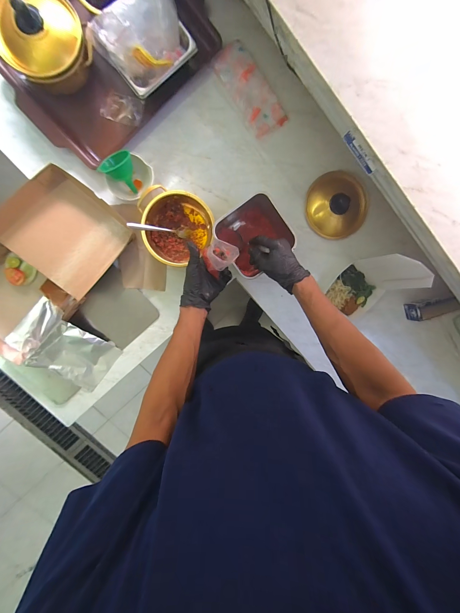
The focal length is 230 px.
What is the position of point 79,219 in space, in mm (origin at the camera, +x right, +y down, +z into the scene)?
(-383, -222, 593)

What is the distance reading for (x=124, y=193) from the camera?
0.608 metres

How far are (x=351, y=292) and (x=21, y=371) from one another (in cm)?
94.9

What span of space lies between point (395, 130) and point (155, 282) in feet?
2.014

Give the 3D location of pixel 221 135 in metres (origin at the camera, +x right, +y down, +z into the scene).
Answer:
(-0.022, -0.444, 0.605)

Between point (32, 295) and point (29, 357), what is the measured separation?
0.167 m

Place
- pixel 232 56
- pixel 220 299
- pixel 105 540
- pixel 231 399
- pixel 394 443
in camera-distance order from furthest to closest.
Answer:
1. pixel 220 299
2. pixel 232 56
3. pixel 231 399
4. pixel 394 443
5. pixel 105 540

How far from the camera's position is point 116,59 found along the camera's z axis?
500 mm

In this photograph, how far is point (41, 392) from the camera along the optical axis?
664mm

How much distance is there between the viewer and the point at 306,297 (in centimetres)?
43.2

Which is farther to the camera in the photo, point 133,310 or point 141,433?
point 133,310

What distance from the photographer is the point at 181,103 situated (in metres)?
0.594

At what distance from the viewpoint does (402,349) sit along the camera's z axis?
2.453ft

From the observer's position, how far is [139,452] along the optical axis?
28.7 cm

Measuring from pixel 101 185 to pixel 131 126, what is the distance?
0.568ft

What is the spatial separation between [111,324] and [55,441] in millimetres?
1392

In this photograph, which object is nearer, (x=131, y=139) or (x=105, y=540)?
(x=105, y=540)

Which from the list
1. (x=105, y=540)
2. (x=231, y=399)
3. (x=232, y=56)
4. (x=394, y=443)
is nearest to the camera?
(x=105, y=540)

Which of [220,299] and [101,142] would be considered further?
[220,299]

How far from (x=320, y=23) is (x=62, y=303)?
79.8cm

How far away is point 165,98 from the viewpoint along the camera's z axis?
588mm

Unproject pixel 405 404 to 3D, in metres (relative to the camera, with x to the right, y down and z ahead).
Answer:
(0.218, 0.121, 0.289)

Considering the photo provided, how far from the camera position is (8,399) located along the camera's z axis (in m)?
1.409
